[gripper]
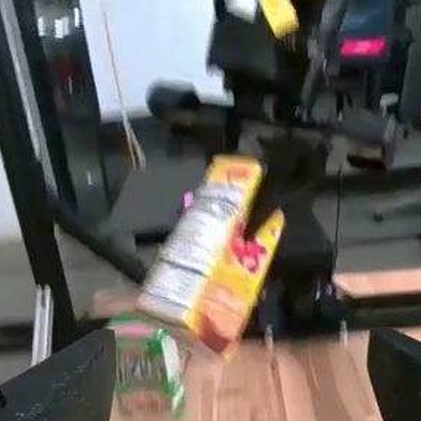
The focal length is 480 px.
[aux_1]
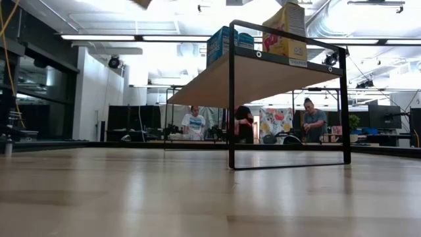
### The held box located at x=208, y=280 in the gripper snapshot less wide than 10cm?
Yes.

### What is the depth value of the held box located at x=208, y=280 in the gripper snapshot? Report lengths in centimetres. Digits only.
30

